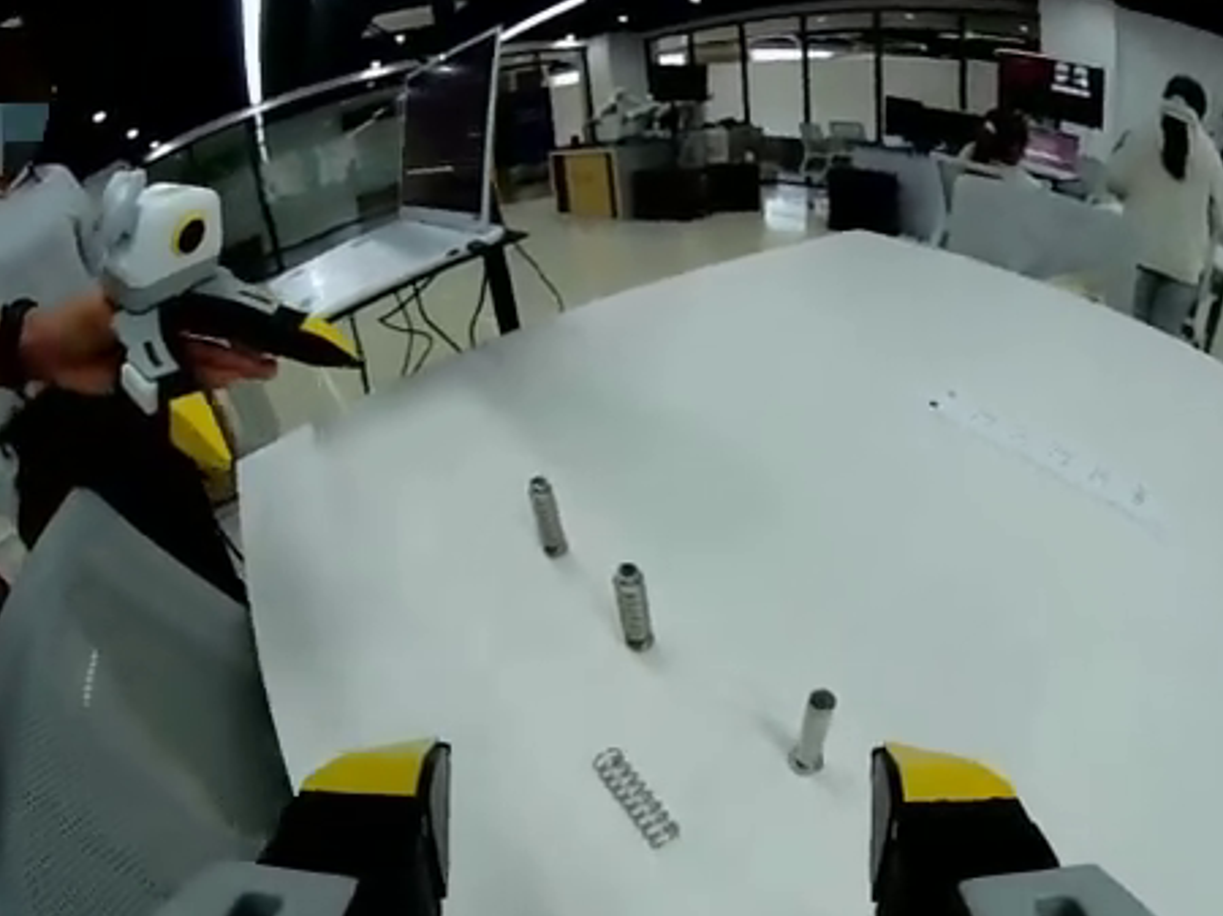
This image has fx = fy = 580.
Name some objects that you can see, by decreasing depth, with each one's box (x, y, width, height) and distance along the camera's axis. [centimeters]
1. gray mesh chair: [799, 122, 46, 60], 462.2 cm
2. black monitor: [647, 65, 62, 38], 403.8 cm
3. black monitor: [883, 95, 95, 57], 395.8 cm
4. white desk: [266, 220, 240, 98], 58.1 cm
5. black monitor: [400, 30, 100, 196], 56.1 cm
6. white paper strip: [929, 391, 231, 136], 41.0 cm
7. small metal cylinder: [527, 476, 41, 81], 35.3 cm
8. small metal cylinder: [614, 563, 41, 89], 28.1 cm
9. metal spring: [592, 747, 87, 101], 24.8 cm
10. small metal cylinder: [788, 688, 46, 87], 23.8 cm

